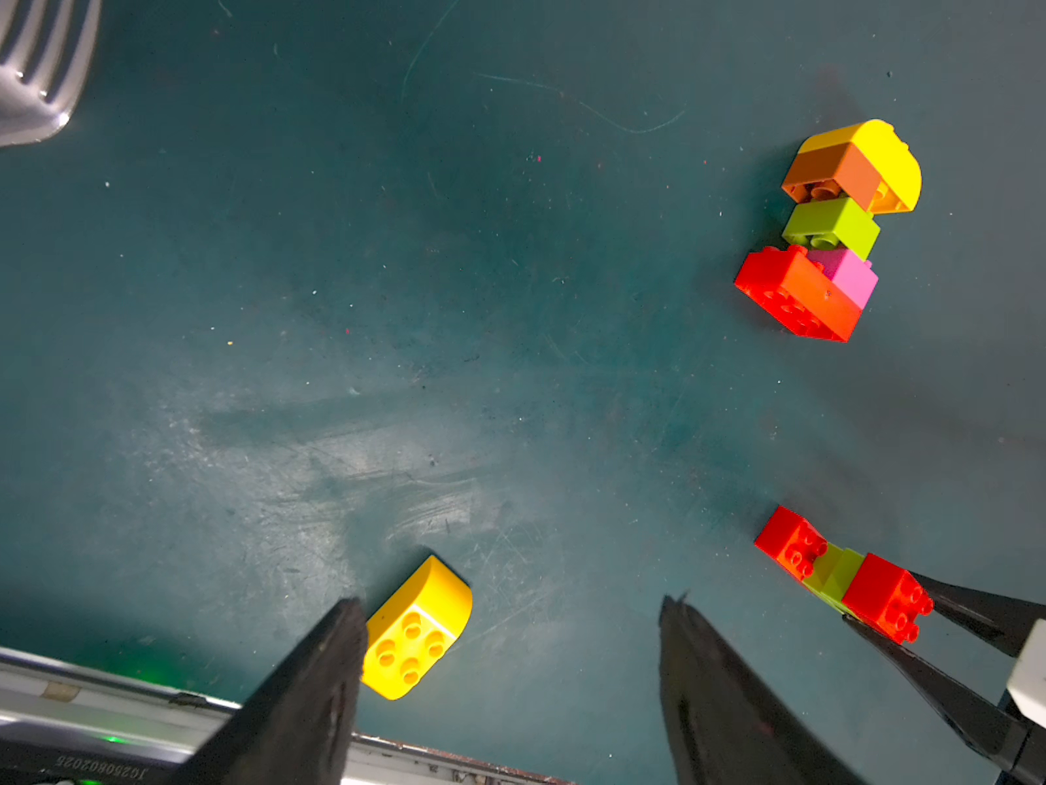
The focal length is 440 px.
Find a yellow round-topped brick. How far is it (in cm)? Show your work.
Position in the image: (420, 619)
Edge pixels: (384, 604), (440, 657)
Span in the image = sqrt((440 - 384)^2 + (657 - 604)^2) = 77 px
Physical span: about 3.6 cm
Distance from the camera = focal length * physical span / span in the image = 440 * 3.6 / 77 = 20.6 cm
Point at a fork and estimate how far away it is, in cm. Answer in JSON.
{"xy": [10, 102], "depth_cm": 14.3}
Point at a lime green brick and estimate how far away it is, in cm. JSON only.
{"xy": [826, 224], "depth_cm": 22.4}
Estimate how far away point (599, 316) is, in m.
0.23
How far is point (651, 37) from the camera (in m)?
0.21
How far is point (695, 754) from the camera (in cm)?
8.1
